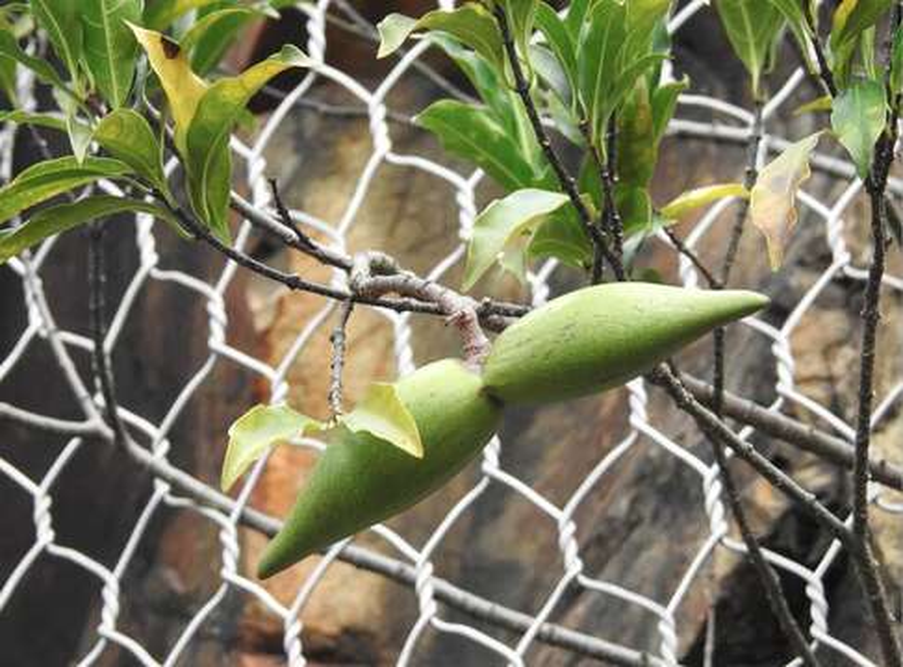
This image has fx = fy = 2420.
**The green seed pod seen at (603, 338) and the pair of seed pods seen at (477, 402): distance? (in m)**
~0.032 m

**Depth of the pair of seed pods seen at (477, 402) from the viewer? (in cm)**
~53.8 cm

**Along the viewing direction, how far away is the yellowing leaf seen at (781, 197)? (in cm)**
~64.7 cm

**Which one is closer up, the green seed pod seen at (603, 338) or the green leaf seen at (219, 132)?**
The green seed pod

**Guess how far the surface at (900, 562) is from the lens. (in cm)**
~95.2 cm

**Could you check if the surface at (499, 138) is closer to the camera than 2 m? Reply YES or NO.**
YES

